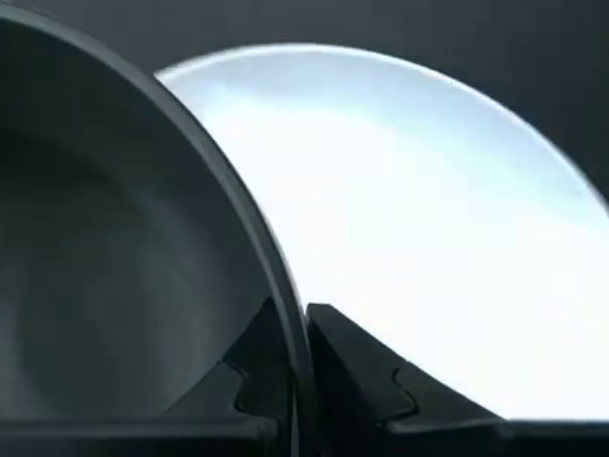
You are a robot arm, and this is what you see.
the white plate located at (447, 217) distance from viewpoint ... 238 millimeters
farther target (the surface at (44, 176), the surface at (390, 253)) ... the surface at (390, 253)
depth order the surface at (290, 387) vs the surface at (456, 77) - farther ... the surface at (456, 77)
